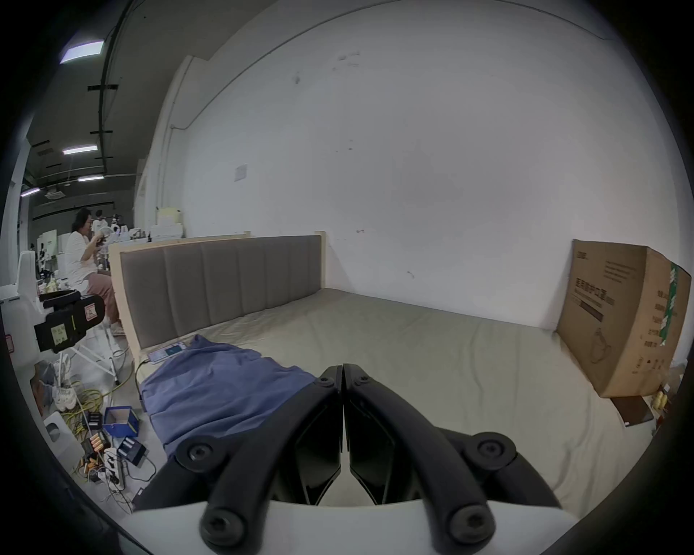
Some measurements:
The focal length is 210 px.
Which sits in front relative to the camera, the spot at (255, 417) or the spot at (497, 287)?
It's the spot at (255, 417).
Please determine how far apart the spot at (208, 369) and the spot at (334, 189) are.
It comes to 1222mm.
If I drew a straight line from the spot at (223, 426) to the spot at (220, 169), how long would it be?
It's about 2719mm.
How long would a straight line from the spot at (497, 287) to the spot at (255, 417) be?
They're about 1156mm apart.
